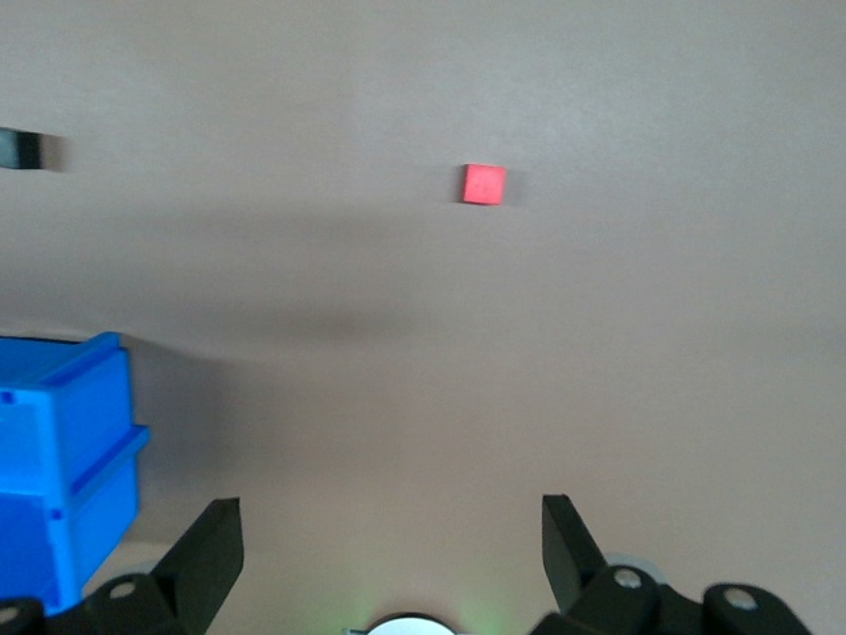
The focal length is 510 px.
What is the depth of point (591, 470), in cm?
61.0
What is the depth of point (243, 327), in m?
0.56
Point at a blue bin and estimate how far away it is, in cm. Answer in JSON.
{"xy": [72, 442], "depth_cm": 47.7}
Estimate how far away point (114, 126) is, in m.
0.50
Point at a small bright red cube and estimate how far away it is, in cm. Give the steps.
Location: (485, 179)
Edges: (482, 204), (486, 166)
Size in pixels = √((486 − 482)² + (204 − 166)²) = 38 px
Actual size ≈ 3.6 cm
Depth = focal length × actual size ÷ size in pixels = 510 × 3.6 ÷ 38 = 48.3 cm
